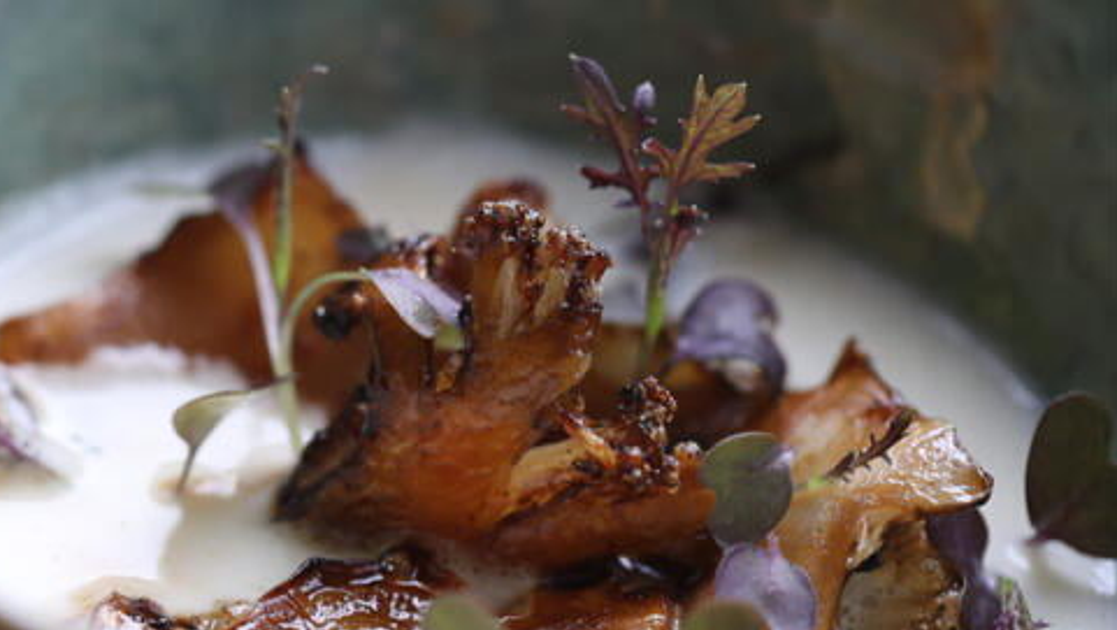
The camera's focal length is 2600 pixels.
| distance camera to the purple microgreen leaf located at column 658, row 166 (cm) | 24 |
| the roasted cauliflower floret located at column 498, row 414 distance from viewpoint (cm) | 23 |
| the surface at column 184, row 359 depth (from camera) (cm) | 27 |
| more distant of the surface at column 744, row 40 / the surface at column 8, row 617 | surface at column 744, row 40 |
